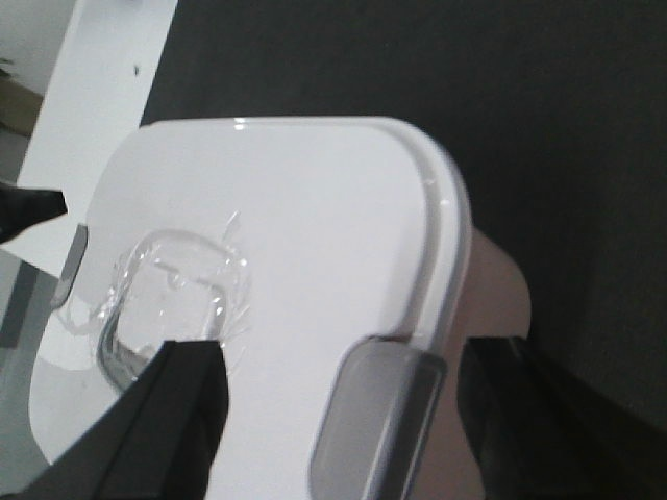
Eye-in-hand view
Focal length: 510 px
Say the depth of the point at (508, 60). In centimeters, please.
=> Its depth is about 34.6 cm.
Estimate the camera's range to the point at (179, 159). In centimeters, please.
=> Maybe 29.6 cm.
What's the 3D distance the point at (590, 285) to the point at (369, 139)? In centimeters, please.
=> I get 14.9 cm.
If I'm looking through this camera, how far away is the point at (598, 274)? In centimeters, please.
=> About 26.8 cm.
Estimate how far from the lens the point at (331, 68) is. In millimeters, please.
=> Roughly 463 mm.
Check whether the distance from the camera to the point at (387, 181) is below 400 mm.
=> yes
